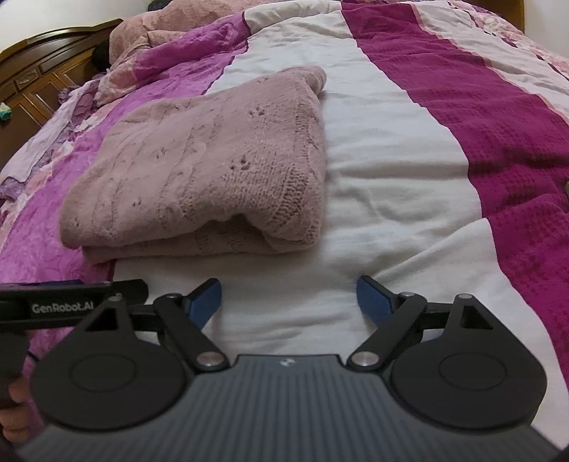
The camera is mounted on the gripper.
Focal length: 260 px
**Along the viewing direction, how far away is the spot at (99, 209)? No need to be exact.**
16 cm

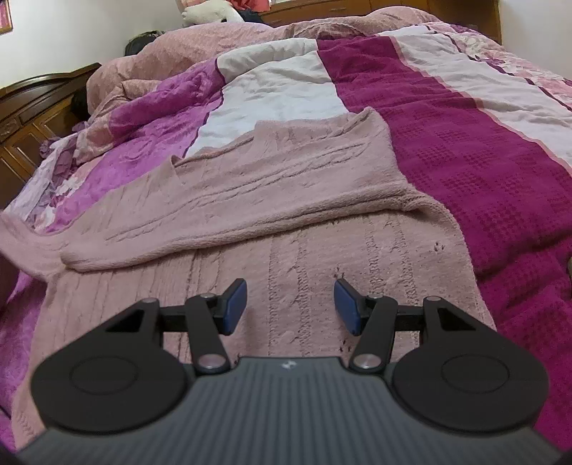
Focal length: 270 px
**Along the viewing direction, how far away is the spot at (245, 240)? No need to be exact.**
22 cm

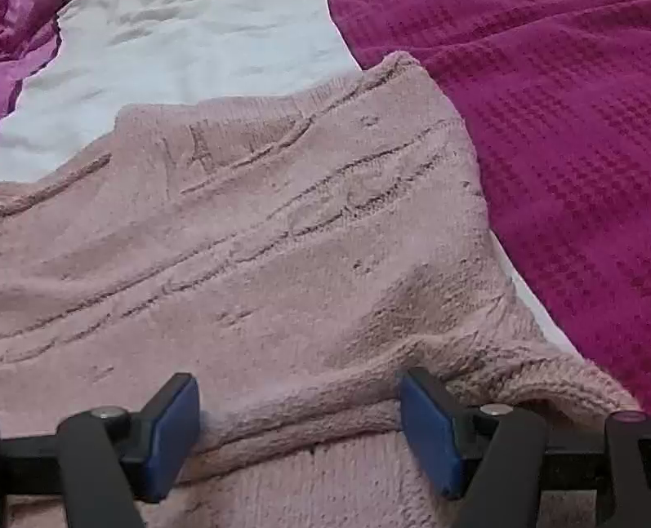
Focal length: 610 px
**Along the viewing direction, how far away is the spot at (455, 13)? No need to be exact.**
33 cm

